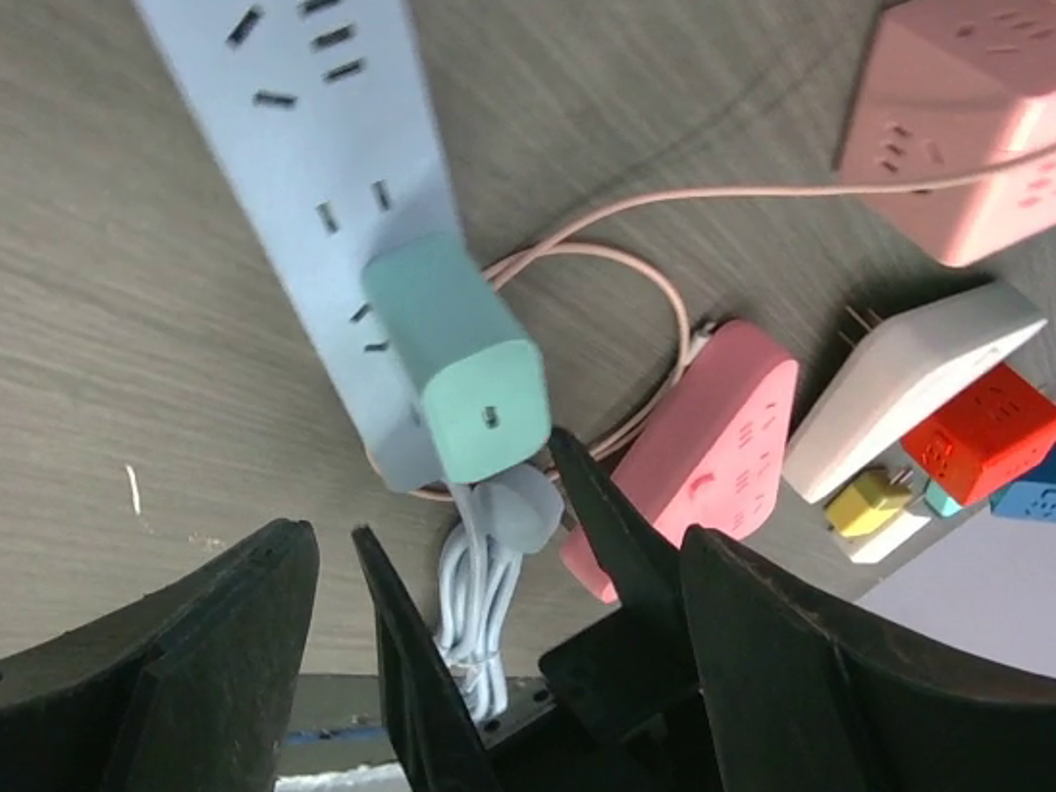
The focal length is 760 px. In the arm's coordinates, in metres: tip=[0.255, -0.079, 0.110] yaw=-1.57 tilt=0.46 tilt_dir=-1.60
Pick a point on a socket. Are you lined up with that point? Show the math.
Socket: pixel (295, 68)
Where the gripper would land: (439, 430)
Error right in the image: about -0.007 m
Error up in the image: about 0.063 m
Image right, in the arm's axes = (cos(yaw), sin(yaw)) = (cos(-1.57), sin(-1.57)) = (0.001, -1.000)
Image up, in the arm's axes = (-sin(yaw), cos(yaw)) = (1.000, 0.001)
Move = error right * image right + error up * image up = -0.007 * (0.001, -1.000) + 0.063 * (1.000, 0.001) = (0.063, 0.007) m
New position = tip + move = (0.255, -0.079) + (0.063, 0.007) = (0.318, -0.072) m
Length of the move = sqrt(0.063^2 + 0.007^2) = 0.063 m
Lined up (within 0.02 m)? 0.063 >= 0.02, so no
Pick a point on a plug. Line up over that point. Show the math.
Plug: pixel (471, 363)
Where the gripper would land: (439, 430)
Error right in the image: about 0.008 m
Error up in the image: about 0.017 m
Image right, in the arm's axes = (cos(yaw), sin(yaw)) = (cos(-1.57), sin(-1.57)) = (0.001, -1.000)
Image up, in the arm's axes = (-sin(yaw), cos(yaw)) = (1.000, 0.001)
Move = error right * image right + error up * image up = 0.008 * (0.001, -1.000) + 0.017 * (1.000, 0.001) = (0.017, -0.008) m
New position = tip + move = (0.255, -0.079) + (0.017, -0.008) = (0.272, -0.087) m
Length of the move = sqrt(0.017^2 + (-0.008)^2) = 0.019 m
Lined up before the move (within 0.02 m)? 0.019 < 0.02, so yes
